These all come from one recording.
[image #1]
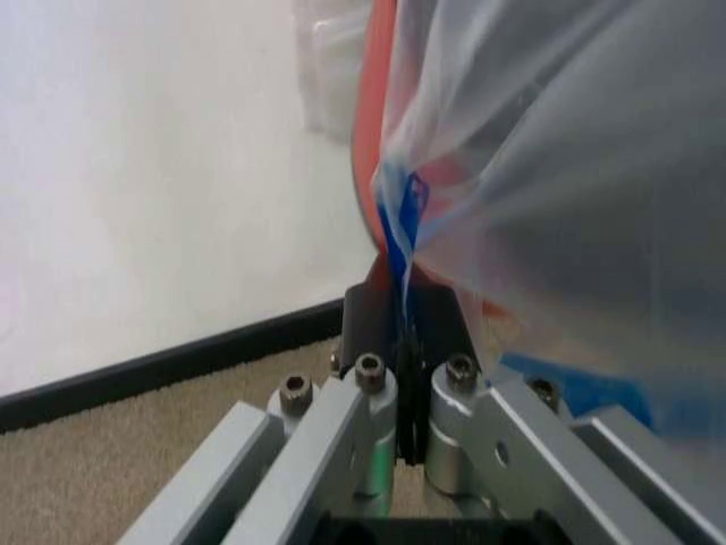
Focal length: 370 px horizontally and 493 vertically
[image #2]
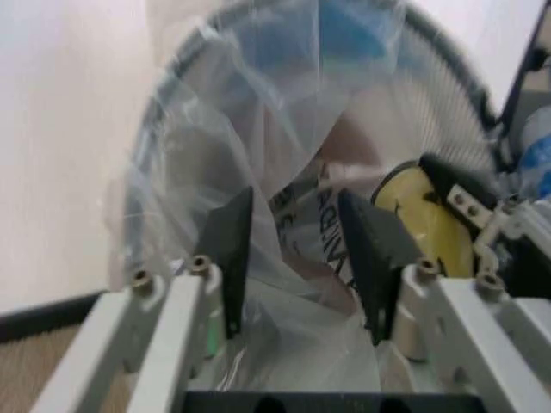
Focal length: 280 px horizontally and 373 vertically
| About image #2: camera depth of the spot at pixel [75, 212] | 42.8 cm |
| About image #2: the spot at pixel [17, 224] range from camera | 41.3 cm |
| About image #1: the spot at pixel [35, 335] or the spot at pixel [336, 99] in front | the spot at pixel [336, 99] |
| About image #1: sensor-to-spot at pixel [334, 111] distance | 38.5 cm |
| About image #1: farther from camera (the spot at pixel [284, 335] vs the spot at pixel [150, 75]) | the spot at pixel [284, 335] |
